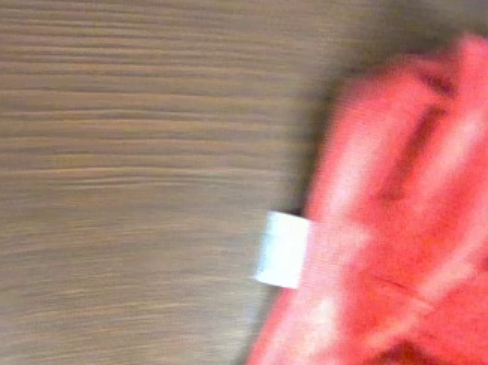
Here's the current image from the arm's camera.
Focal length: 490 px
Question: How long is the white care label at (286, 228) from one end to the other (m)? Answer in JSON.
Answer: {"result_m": 0.033}

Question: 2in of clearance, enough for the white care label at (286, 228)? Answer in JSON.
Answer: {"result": true}

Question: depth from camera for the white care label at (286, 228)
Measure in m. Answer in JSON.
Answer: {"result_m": 0.227}

